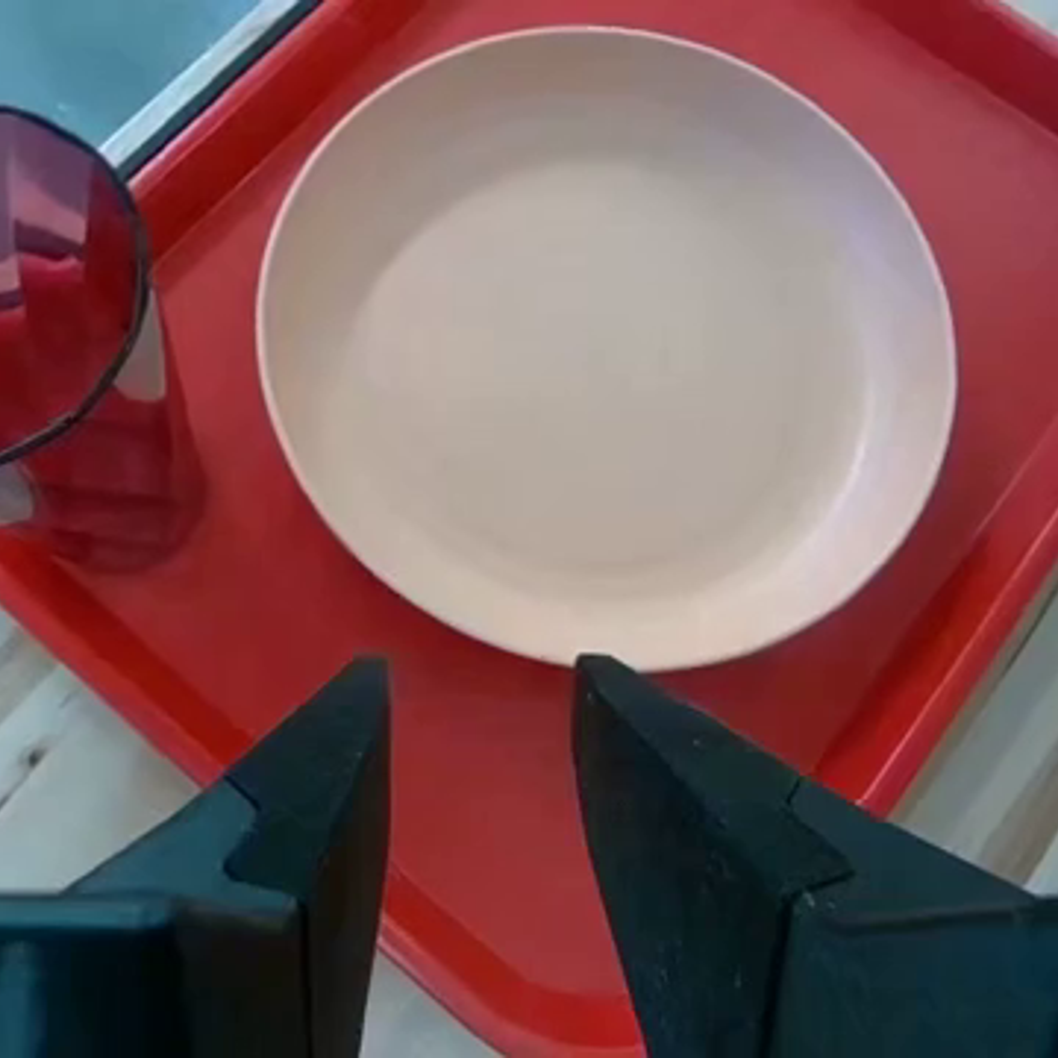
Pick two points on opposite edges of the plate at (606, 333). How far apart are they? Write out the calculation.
Physical size ≈ 25.1 cm
Edge pixels: (260, 348), (953, 348)
Apparent size = 953 − 260 = 693 px
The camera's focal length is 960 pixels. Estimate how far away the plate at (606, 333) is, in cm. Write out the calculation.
Distance = focal length × physical size / apparent size = 960 × 25.1 / 693 = 34.8 cm
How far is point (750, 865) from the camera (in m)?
0.06
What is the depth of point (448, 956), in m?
0.31
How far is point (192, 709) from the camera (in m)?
0.33
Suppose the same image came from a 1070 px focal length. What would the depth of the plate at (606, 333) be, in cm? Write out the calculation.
Distance = focal length × physical size / apparent size = 1070 × 25.1 / 693 = 38.8 cm
